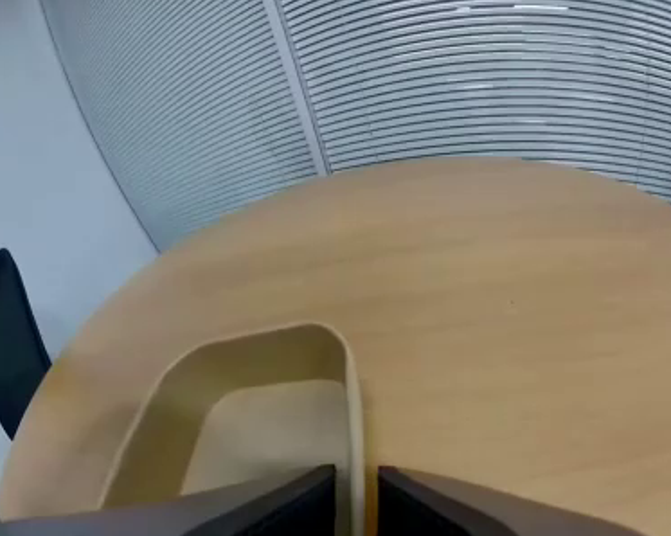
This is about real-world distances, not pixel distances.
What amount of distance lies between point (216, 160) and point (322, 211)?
2.416 feet

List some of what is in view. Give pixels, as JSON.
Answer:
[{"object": "container", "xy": [324, 348]}]

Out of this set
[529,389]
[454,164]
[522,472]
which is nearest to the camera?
[522,472]

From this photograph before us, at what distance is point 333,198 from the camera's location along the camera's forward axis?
532mm

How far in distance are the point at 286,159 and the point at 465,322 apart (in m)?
0.874

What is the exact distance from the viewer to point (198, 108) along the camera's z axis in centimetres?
89.9

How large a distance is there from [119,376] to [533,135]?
3.133 feet

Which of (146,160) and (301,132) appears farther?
(146,160)

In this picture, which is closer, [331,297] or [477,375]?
[477,375]

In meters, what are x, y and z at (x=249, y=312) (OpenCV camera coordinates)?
(-0.089, 0.042, 0.272)

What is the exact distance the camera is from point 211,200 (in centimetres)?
111.6

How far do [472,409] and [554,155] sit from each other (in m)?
0.800

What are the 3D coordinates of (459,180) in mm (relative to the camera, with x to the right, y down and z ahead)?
(208, -158, 448)

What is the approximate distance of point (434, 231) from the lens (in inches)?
12.07

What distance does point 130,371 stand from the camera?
9.95 inches

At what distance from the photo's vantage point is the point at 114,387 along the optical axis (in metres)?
0.239

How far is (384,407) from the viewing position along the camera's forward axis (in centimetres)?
13.9

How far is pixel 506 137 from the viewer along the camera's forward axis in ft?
2.092
